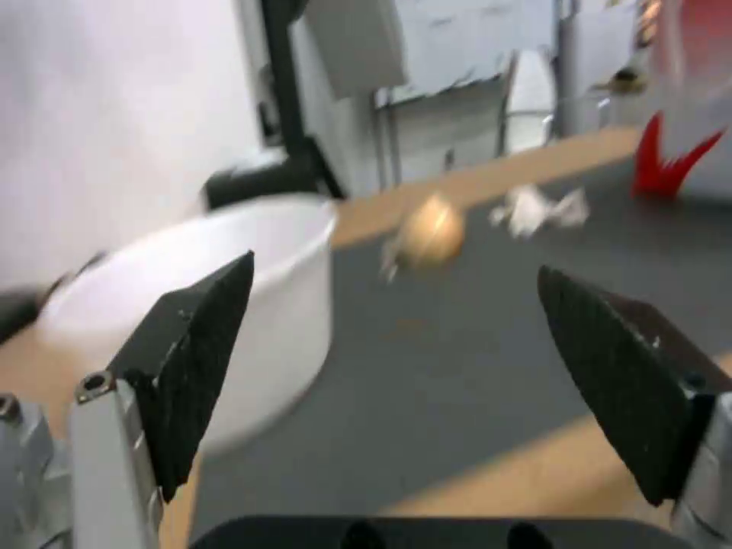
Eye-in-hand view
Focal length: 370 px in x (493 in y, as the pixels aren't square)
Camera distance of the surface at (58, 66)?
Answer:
0.640 m or so.
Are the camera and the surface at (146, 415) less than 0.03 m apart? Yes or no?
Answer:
No
